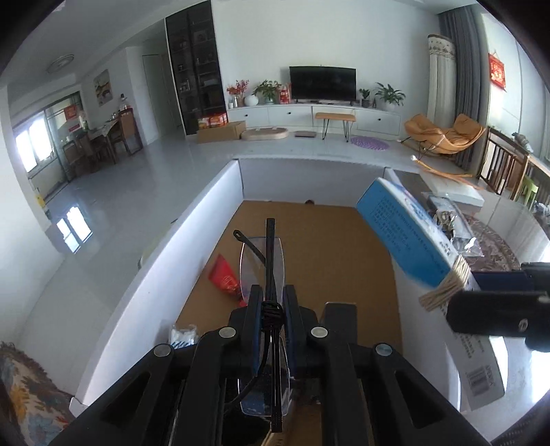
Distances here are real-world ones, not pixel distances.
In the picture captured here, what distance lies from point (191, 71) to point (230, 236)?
342.0cm

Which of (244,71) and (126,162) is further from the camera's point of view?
(126,162)

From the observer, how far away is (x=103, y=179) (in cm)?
257.2

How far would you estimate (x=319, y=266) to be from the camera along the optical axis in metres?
0.315

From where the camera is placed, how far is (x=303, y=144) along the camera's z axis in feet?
7.341

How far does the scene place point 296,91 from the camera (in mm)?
2378

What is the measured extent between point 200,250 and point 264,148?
88.71 inches

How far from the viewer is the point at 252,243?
16.0 centimetres

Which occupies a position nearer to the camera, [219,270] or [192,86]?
[219,270]

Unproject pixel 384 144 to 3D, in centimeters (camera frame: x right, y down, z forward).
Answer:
(142.8, -118.3, 217.0)

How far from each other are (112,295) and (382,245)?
1.395 meters

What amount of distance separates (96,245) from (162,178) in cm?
106.6

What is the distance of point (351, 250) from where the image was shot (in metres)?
0.331

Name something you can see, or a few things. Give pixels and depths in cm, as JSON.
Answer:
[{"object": "white-walled box", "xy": [192, 236], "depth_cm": 29.0}, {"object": "red packet", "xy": [225, 276], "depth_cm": 29.1}, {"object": "small white packet", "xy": [182, 336], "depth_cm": 21.2}]

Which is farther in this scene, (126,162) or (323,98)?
(126,162)

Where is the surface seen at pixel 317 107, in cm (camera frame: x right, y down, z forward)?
(63.5, -173.4, 235.4)

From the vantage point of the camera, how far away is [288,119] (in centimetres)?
256.7

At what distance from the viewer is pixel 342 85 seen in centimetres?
217.1
